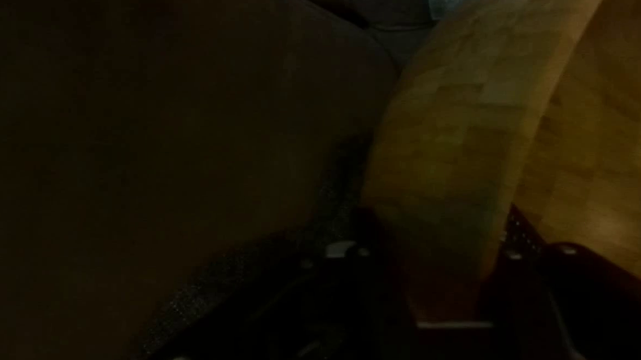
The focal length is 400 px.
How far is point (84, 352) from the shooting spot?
0.326 m

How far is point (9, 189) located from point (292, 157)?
0.819 feet

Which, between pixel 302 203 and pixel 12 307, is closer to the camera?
pixel 12 307

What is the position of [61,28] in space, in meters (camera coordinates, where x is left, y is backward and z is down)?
(0.214, -0.331, -0.126)

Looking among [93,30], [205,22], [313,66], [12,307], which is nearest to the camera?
[12,307]

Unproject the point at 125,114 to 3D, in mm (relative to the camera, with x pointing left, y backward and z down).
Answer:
(173, -354, -58)

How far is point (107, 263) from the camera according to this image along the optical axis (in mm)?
339

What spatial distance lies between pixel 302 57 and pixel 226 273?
0.251 meters

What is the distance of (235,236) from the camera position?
0.399 meters

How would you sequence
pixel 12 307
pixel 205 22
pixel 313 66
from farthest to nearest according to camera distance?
pixel 313 66 → pixel 205 22 → pixel 12 307

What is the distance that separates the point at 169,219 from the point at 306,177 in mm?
152

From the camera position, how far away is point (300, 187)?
1.453ft

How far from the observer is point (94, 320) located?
331 millimetres

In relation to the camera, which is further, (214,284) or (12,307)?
(214,284)

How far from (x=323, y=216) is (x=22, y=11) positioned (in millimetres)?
327

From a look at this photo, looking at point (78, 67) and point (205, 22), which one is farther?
point (205, 22)

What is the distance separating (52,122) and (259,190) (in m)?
0.189

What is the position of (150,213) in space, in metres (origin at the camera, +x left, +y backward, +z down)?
(0.153, -0.359, 0.030)

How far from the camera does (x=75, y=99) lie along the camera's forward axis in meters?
0.334

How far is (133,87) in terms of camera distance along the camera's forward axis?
35.9 cm

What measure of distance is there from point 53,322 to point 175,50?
10.13 inches

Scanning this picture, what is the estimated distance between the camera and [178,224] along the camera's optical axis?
1.220 feet

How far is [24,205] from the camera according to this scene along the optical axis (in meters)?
0.311
